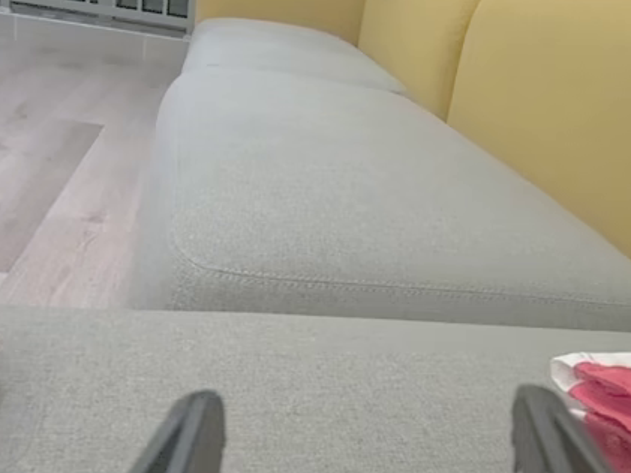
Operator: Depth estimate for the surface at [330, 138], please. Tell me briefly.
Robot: Looks like 1.061 meters.
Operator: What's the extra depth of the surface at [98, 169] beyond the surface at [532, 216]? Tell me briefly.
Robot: The surface at [98, 169] is farther by 1.183 meters.
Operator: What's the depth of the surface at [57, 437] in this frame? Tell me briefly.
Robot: It's roughly 0.333 meters from the lens.
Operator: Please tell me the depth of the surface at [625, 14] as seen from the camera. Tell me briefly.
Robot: About 1.077 meters.
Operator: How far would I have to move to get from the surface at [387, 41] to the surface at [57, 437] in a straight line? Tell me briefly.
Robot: Roughly 2.287 meters.
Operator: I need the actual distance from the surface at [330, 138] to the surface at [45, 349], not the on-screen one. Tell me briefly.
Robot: Approximately 0.700 meters.
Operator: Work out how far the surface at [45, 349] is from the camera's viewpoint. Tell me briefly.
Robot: Close to 0.413 meters.
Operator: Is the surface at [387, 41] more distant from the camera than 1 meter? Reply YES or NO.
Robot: YES
